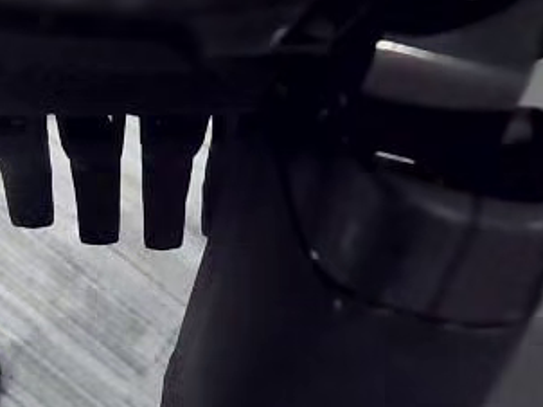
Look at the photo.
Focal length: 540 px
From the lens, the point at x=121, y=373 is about 61.2 cm away.
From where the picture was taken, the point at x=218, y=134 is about 8.8 cm away.
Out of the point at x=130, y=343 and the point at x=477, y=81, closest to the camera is the point at x=477, y=81.
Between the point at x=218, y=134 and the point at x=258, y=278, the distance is 3.4 cm.
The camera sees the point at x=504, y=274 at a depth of 5.6 cm.
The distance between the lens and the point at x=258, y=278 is 6.1 cm.
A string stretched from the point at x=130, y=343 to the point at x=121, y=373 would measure 3.8 cm.
